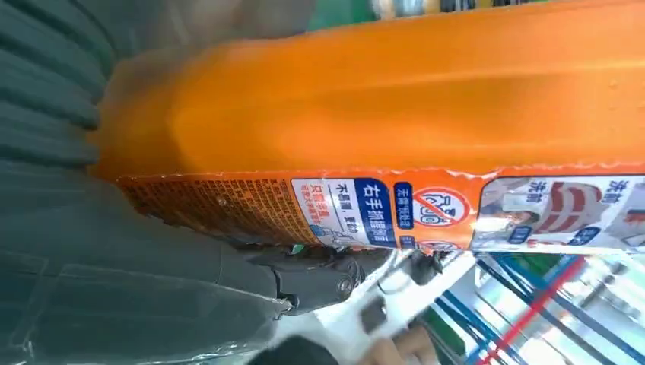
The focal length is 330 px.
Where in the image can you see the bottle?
(381, 99)

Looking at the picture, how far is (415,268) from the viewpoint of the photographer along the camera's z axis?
2.857 feet

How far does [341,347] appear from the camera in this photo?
0.889 m

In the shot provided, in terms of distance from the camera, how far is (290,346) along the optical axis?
2.351 ft
